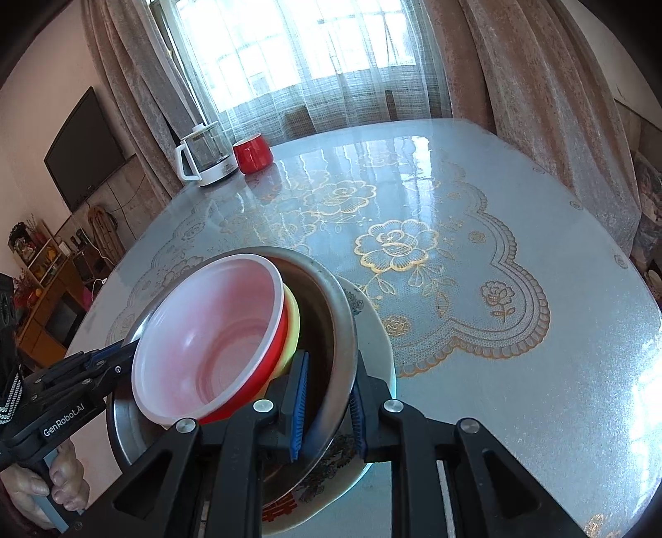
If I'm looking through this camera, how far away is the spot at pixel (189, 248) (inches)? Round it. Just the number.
16

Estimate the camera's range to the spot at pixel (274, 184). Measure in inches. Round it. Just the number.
19

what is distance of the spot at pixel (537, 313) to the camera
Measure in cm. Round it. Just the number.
16

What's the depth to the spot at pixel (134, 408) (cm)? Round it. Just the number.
12

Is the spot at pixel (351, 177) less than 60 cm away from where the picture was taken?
Yes.

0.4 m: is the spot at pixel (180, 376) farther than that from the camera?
No.

